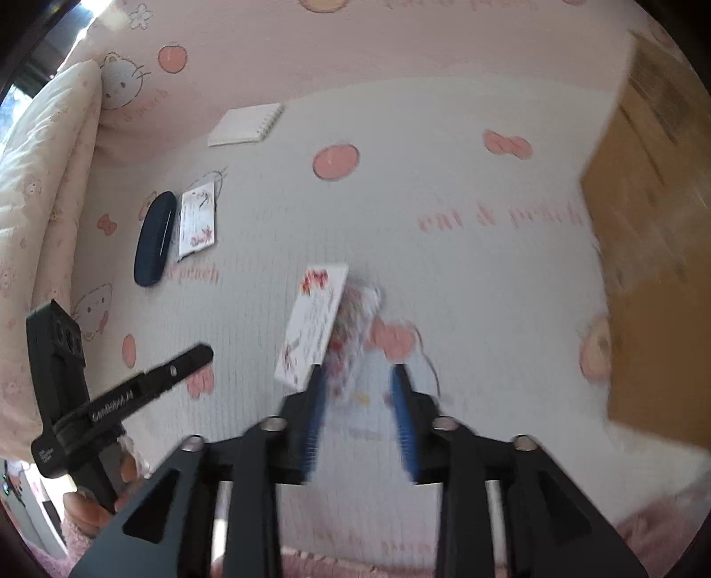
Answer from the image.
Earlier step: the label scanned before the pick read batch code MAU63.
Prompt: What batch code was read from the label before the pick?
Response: MAU63

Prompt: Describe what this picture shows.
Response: A gripper's two jaws reach over a pale fabric printed with pink fruit, bows and cartoon cats, where a few small white items and a dark oblong object lie, with a brown cardboard box on the right and another black gripper held by a hand on the left.

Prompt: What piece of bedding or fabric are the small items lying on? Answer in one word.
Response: Sheet

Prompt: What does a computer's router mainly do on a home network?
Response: Directs data between devices and the internet

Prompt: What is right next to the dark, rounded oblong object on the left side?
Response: A small white floral packet

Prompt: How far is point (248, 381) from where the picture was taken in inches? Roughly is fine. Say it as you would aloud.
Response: ten inches

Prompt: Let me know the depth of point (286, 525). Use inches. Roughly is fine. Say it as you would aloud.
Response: eight inches

